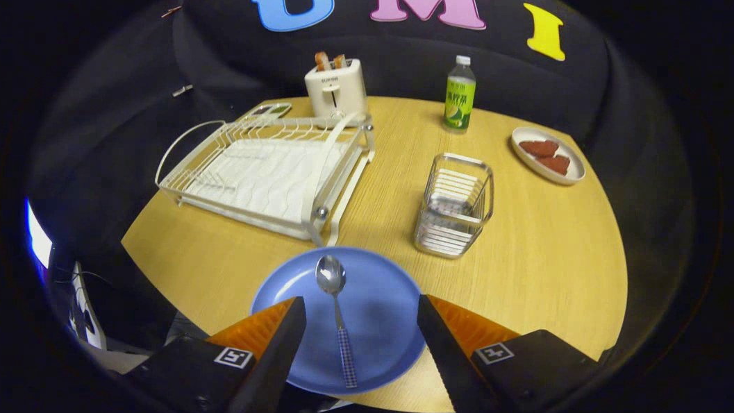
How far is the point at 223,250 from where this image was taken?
297 millimetres

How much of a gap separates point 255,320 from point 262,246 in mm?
218

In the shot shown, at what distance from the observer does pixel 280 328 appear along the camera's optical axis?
95mm

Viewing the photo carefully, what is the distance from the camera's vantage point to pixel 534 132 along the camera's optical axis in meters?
0.43

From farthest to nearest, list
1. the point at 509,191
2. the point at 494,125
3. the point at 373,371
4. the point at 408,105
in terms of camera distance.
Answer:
the point at 408,105
the point at 494,125
the point at 509,191
the point at 373,371

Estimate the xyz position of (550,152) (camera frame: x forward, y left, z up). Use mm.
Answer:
(376, -415, 145)

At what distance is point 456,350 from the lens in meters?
0.07

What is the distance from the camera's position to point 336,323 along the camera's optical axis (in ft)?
0.70

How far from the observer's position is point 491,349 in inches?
2.41

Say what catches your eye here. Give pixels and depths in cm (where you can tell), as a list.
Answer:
- wire basket [454,205]
- desk [537,260]: 23.4 cm
- dish rack [260,170]: 41.1 cm
- spoon [337,316]: 21.7 cm

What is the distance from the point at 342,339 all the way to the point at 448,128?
495 millimetres

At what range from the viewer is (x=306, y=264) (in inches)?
9.89

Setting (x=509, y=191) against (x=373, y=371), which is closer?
(x=373, y=371)

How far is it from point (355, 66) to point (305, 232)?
0.43 metres

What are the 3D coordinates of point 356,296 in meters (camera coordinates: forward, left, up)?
(0.232, 0.011, -0.113)

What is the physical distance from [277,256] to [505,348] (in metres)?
0.29

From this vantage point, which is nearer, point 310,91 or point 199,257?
point 199,257

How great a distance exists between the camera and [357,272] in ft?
0.81
